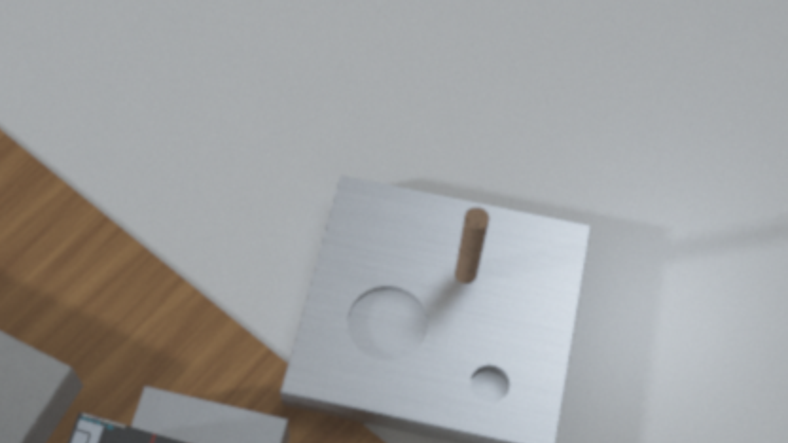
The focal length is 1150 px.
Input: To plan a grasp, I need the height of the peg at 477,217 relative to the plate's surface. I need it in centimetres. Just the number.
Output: 4.5
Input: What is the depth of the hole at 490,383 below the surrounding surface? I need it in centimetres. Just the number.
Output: 0.7
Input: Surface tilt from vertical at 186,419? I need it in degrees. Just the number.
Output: 90
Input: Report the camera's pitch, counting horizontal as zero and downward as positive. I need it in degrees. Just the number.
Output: 62
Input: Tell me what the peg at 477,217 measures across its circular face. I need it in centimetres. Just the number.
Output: 0.9
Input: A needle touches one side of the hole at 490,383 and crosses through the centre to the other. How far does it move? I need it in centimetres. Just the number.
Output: 1.5
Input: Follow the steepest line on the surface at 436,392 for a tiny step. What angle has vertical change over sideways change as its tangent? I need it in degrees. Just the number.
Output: 0
